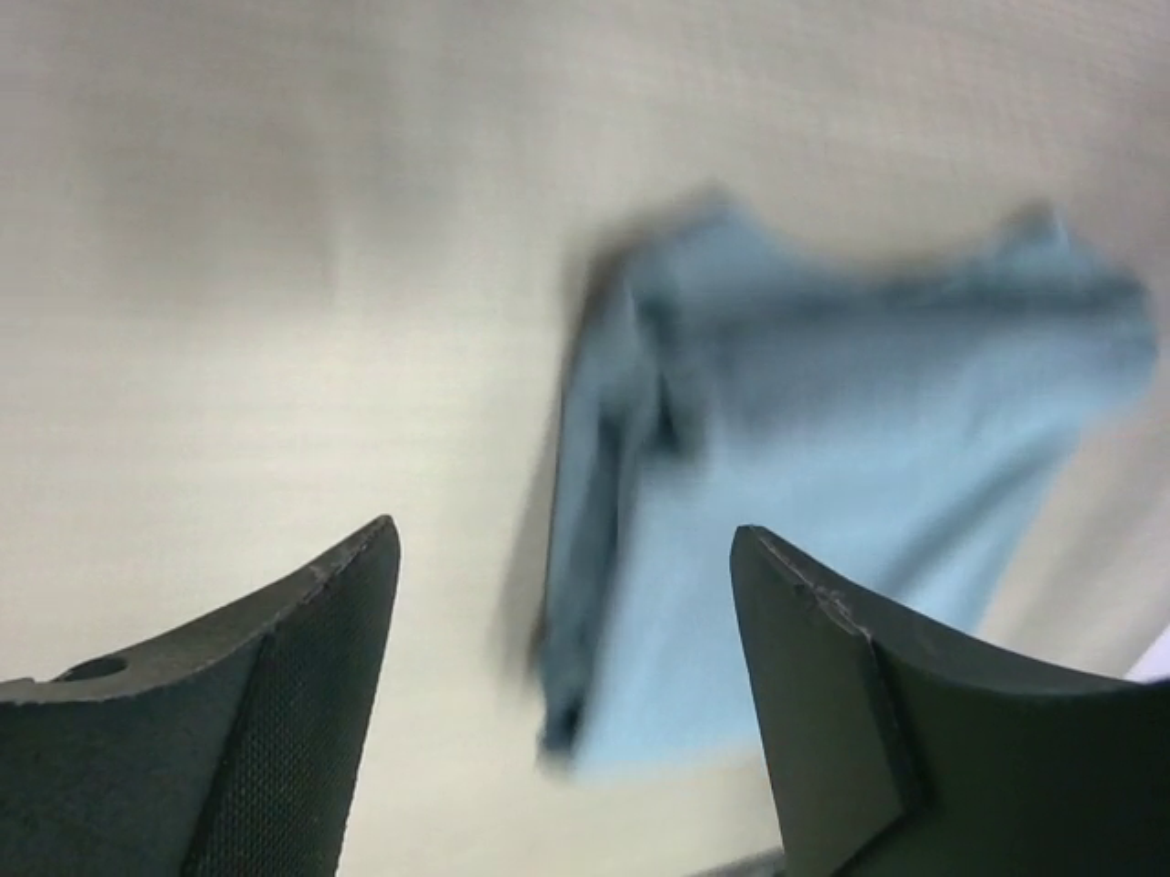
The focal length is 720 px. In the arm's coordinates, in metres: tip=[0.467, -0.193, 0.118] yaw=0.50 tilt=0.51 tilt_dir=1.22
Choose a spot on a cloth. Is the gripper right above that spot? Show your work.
Cloth: at (891, 421)
Where the gripper would land: (453, 352)
Gap right in the picture ≈ 0.139 m
Gap up in the picture ≈ -0.029 m
Picture right, in the arm's axes = (cos(yaw), sin(yaw)) = (cos(0.50), sin(0.50)) = (0.878, 0.479)
Picture up, in the arm's axes = (-sin(yaw), cos(yaw)) = (-0.479, 0.878)
Move = gap right · picture right + gap up · picture up = 0.139 · (0.878, 0.479) + (-0.029) · (-0.479, 0.878) = (0.136, 0.041) m
Target = tip + move = (0.467, -0.193) + (0.136, 0.041) = (0.603, -0.152) m
Distance to move = √(0.136² + 0.041²) = 0.142 m
Lined up (within 0.02 m)? 0.142 ≥ 0.02, so no
